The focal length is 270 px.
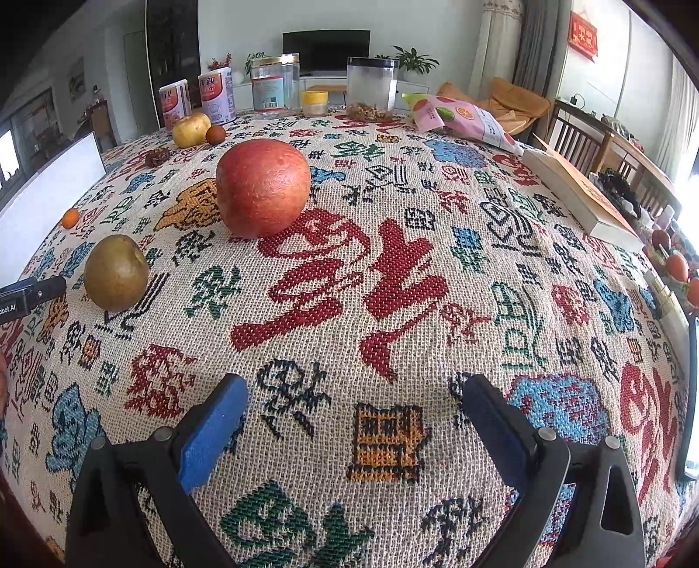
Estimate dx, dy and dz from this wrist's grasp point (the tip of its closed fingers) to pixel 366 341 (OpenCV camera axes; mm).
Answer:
(5, -17, 1)

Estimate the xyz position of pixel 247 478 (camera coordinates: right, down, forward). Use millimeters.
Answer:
(-43, 73, 87)

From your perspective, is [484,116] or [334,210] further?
[484,116]

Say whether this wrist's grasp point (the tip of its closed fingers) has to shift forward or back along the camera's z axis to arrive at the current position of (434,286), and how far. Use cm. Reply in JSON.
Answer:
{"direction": "forward", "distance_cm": 2.5}

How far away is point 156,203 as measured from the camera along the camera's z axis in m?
0.212

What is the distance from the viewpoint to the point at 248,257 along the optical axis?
0.163 meters

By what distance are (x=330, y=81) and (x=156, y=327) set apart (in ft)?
9.189

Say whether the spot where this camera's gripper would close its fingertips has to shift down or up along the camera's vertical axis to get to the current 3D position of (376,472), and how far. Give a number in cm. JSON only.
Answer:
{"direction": "down", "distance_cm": 3.3}

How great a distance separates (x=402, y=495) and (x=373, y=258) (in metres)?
0.131

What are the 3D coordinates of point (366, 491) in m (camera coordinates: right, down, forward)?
(0.005, 0.076, 0.087)

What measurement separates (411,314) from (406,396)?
0.046 m

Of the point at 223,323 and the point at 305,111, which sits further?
the point at 305,111

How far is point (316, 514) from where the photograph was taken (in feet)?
0.261

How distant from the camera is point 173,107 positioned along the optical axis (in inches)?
13.53

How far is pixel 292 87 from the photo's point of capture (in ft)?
1.185

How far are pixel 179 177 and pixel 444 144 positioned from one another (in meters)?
0.355

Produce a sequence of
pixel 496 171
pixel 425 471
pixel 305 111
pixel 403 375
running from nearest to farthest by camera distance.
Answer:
pixel 425 471 < pixel 403 375 < pixel 496 171 < pixel 305 111

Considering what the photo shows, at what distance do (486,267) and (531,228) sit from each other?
80 mm

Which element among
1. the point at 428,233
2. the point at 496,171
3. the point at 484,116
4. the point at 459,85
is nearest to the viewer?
the point at 428,233

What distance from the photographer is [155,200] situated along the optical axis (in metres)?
0.215

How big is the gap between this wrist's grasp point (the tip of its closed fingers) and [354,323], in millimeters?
26

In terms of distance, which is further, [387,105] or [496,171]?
[387,105]

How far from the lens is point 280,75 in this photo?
1.077 feet

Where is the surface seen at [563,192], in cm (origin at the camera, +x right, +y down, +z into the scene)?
(27.5, -14.1, 25.1)

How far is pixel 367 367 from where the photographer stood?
0.121 m

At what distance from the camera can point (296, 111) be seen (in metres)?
0.402

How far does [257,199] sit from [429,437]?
145 millimetres
